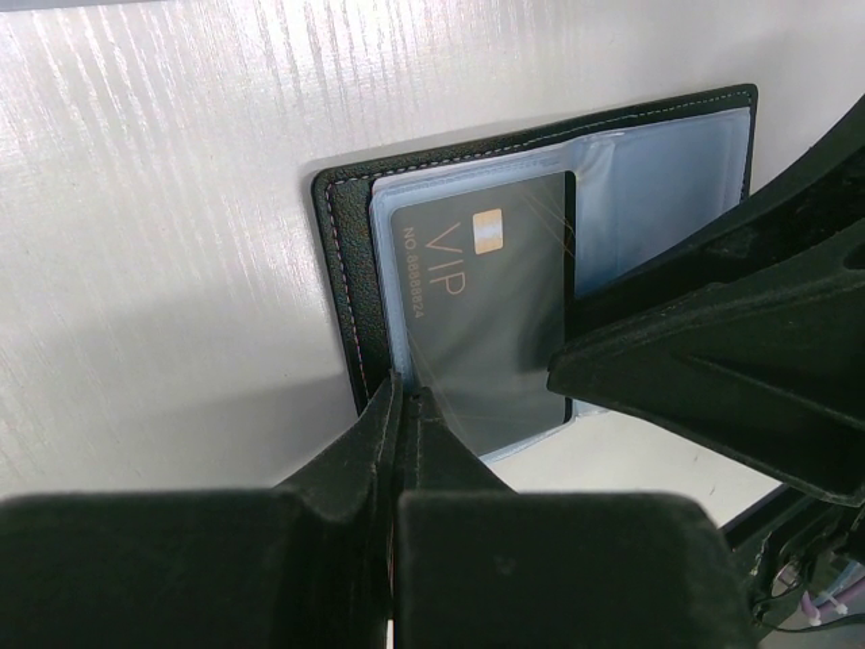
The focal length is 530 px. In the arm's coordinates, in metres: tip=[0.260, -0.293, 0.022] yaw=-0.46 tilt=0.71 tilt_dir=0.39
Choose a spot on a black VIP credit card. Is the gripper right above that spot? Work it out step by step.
Black VIP credit card: at (484, 256)
Spot straight below the gripper: (402, 387)
Gap right in the image ≈ 0.022 m
Gap up in the image ≈ 0.038 m
Image right, in the arm's axes = (cos(yaw), sin(yaw)) = (cos(-0.46), sin(-0.46)) = (0.896, -0.444)
Image up, in the arm's axes = (-sin(yaw), cos(yaw)) = (0.444, 0.896)
Move = gap right × image right + gap up × image up = 0.022 × (0.896, -0.444) + 0.038 × (0.444, 0.896) = (0.037, 0.024) m
New position = tip + move = (0.260, -0.293) + (0.037, 0.024) = (0.297, -0.269) m
Distance to move = √(0.037² + 0.024²) = 0.044 m
Lined up (within 0.02 m)? 0.044 ≥ 0.02, so no
